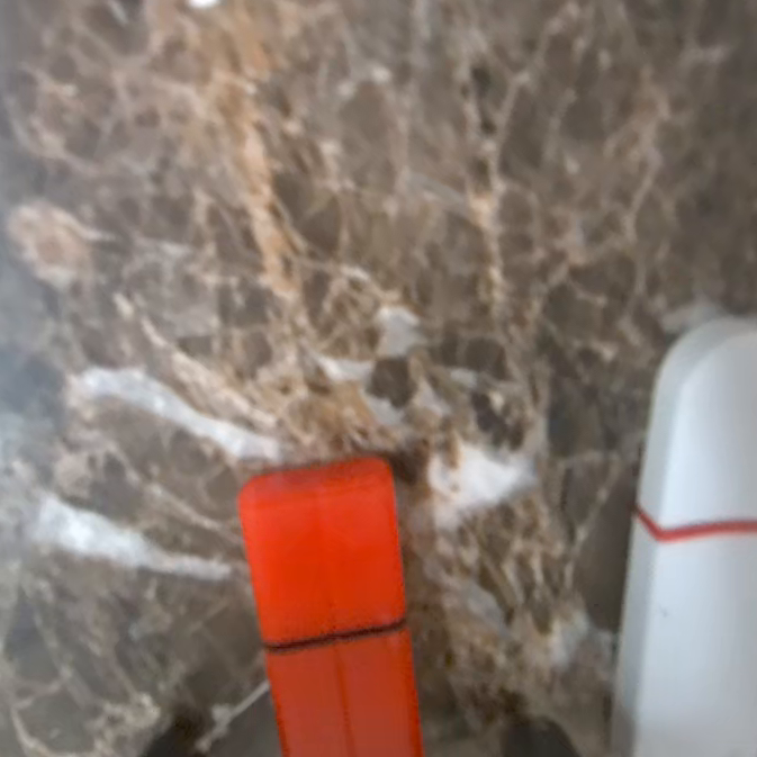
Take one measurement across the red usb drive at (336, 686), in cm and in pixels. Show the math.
Real size: about 1.6 cm
Edges: (273, 698), (413, 673)
Size in pixels = sqrt((413 - 273)^2 + (698 - 673)^2) = 142 px
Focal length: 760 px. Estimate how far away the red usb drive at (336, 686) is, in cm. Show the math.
Depth = focal length * real size / size in pixels = 760 * 1.6 / 142 = 8.6 cm
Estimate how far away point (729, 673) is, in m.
0.091
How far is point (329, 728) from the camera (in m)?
0.088
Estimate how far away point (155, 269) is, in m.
0.081
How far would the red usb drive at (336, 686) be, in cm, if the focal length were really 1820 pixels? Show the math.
Depth = focal length * real size / size in pixels = 1820 * 1.6 / 142 = 20.5 cm
